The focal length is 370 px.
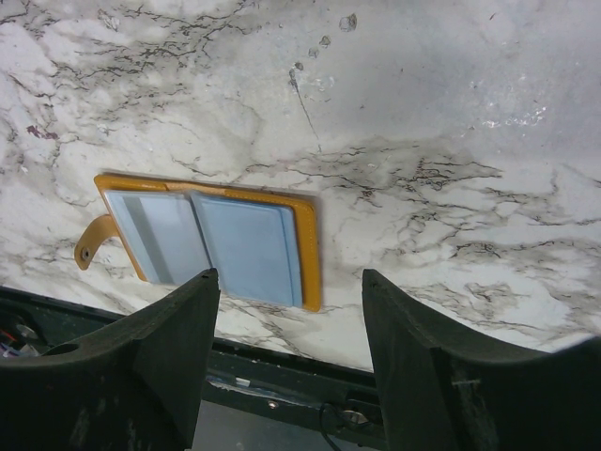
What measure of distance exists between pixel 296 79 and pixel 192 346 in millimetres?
130

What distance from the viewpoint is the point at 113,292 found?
36.4cm

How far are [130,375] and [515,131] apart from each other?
0.574ft

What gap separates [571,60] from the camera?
0.14 meters

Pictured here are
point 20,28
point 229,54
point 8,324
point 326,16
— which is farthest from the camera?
point 8,324

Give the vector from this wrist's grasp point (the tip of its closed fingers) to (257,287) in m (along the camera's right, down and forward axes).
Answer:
(-0.028, 0.025, 0.126)

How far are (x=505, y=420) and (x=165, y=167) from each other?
0.23 meters

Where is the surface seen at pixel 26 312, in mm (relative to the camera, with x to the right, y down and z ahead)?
(-340, 103, 447)

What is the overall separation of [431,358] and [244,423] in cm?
49.1

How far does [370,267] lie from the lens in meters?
0.24

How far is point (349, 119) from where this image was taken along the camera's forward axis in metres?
0.18

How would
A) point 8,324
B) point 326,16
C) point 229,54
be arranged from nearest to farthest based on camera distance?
1. point 326,16
2. point 229,54
3. point 8,324

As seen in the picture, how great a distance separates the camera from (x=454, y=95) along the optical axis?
162 mm

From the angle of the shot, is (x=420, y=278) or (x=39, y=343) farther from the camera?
(x=39, y=343)

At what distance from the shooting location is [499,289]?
0.23 meters

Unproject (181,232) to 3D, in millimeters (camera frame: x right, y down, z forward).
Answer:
(-86, 3, 261)

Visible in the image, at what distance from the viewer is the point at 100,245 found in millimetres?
316

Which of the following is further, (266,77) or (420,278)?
(420,278)

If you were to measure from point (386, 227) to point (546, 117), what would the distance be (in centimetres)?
9.6

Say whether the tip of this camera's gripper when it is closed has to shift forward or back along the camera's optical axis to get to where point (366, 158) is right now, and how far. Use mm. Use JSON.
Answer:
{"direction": "forward", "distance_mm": 45}

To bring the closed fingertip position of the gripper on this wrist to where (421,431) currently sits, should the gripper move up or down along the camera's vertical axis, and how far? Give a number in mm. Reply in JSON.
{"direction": "down", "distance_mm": 22}

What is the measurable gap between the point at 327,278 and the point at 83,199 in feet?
0.65

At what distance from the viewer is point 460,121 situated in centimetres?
16.9

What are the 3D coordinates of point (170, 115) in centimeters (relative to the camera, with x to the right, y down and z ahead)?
(-7.7, -6.5, 21.1)

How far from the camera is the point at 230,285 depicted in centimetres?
28.3

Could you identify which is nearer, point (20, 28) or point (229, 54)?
point (229, 54)

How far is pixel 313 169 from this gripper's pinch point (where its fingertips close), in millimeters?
79
